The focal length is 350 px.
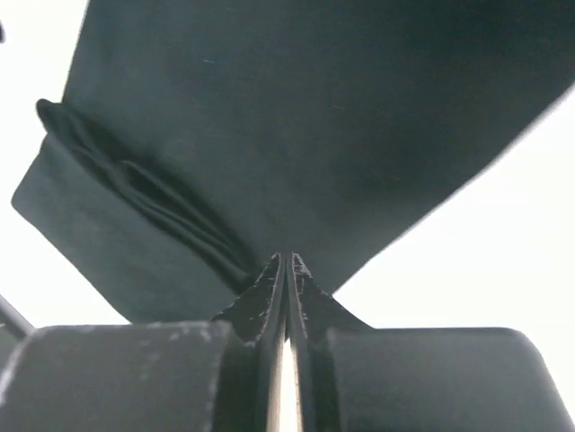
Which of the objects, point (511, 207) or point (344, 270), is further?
point (344, 270)

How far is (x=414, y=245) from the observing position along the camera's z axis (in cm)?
17.3

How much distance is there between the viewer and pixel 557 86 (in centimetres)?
13.6

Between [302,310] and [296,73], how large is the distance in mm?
127

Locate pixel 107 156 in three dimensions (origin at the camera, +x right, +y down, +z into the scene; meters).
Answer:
(-0.121, -0.039, 0.232)

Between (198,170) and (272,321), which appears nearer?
(272,321)

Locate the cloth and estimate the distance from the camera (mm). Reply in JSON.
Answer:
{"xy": [314, 117], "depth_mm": 176}

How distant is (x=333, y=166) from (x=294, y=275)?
8.1 centimetres

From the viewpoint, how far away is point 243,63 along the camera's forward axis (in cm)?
18.1

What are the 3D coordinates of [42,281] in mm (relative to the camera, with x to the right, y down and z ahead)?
(-211, 58, 295)

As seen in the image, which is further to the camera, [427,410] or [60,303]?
[60,303]

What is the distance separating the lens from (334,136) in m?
0.175

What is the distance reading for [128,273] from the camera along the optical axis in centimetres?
25.4

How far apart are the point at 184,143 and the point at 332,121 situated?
9.0cm

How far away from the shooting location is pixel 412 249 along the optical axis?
0.571 ft

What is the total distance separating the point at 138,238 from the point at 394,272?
170 millimetres

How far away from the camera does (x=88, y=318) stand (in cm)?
28.9

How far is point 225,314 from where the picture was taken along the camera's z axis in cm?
8.5
